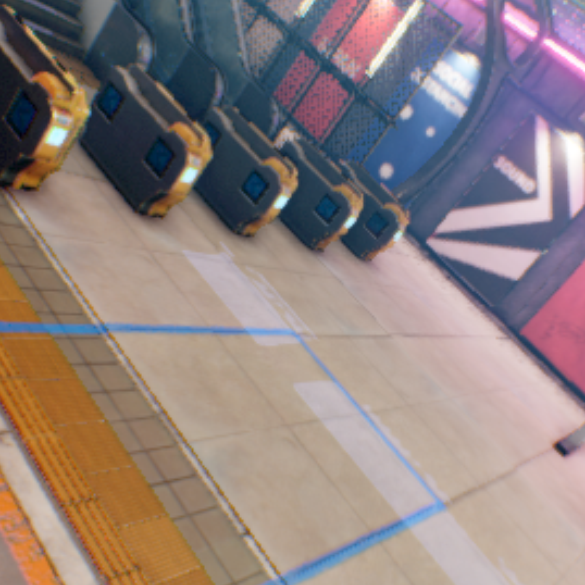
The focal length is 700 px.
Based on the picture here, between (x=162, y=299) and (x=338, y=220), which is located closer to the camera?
(x=162, y=299)

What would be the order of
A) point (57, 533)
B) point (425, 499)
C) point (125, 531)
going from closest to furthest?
point (57, 533)
point (125, 531)
point (425, 499)

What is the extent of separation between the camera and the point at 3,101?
8.15 m

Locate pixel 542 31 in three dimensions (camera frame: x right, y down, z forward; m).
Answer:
(5.93, -6.11, 15.93)

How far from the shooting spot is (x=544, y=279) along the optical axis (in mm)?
16746

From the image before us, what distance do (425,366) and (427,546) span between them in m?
4.76

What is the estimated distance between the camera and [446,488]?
8.60 metres

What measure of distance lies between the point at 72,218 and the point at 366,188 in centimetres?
760

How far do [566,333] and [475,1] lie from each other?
357 inches

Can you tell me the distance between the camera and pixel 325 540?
6369 millimetres

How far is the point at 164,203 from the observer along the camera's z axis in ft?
32.3

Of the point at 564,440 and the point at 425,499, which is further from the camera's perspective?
the point at 564,440

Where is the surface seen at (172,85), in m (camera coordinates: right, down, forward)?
(-2.42, -4.34, 15.12)

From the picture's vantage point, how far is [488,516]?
28.4 ft

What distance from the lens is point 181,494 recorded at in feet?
19.1

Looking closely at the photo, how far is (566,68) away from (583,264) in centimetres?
458

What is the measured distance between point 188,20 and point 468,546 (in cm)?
1231

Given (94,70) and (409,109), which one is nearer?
(94,70)

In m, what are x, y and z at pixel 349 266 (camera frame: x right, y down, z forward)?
(1.18, -0.50, 13.67)

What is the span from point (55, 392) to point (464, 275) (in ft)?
44.7

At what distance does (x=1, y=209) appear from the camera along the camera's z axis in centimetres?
779

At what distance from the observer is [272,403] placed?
779cm

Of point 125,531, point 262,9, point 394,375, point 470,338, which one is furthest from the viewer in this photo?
point 262,9
